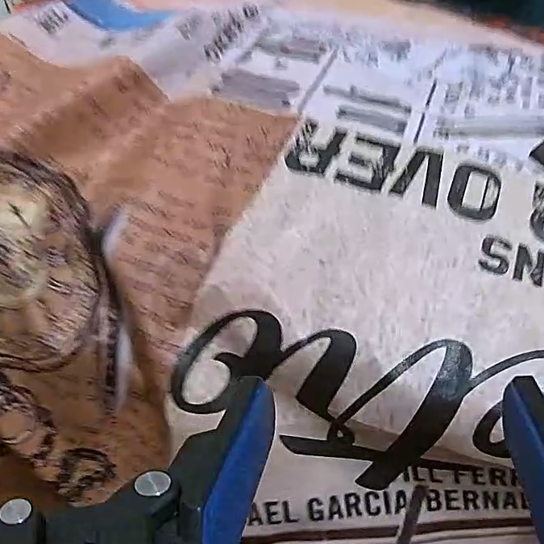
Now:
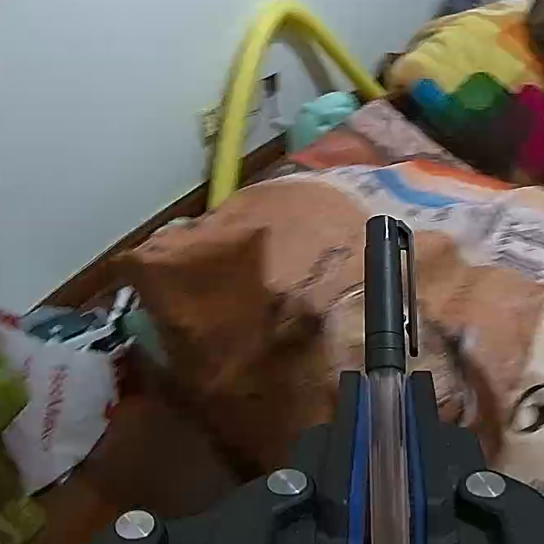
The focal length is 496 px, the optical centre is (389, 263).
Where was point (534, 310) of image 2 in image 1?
[259, 163]
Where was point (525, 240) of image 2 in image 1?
[278, 53]
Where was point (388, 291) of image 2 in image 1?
moved
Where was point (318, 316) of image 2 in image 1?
out of view
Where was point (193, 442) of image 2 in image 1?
hidden
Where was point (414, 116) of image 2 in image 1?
out of view
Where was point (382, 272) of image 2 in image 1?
moved
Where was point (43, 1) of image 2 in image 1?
out of view
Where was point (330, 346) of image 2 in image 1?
out of view
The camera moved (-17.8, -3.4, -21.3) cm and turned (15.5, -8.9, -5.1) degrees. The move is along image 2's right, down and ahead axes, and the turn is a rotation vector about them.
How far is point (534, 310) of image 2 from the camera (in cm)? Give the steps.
Same point in image 1: (259, 163)
Lens distortion: too large to triangulate
Depth ≈ 49.2 cm
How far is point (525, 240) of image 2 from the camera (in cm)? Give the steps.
Same point in image 1: (278, 53)
Lens distortion: too large to triangulate
Depth ≈ 57.6 cm
